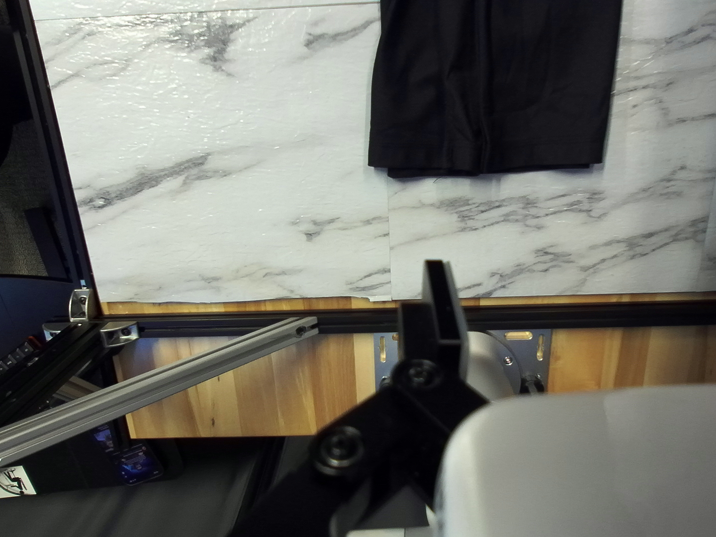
<question>the depth at the surface at column 678, row 151?
A. 335 mm B. 475 mm C. 674 mm D. 956 mm</question>
<answer>B.</answer>
<question>the depth at the surface at column 703, row 271?
A. 876 mm B. 510 mm</question>
<answer>B.</answer>
<question>the depth at the surface at column 622, row 113?
A. 112 mm B. 467 mm C. 229 mm</question>
<answer>B.</answer>
<question>the depth at the surface at column 510, row 298?
A. 1053 mm B. 533 mm</question>
<answer>B.</answer>
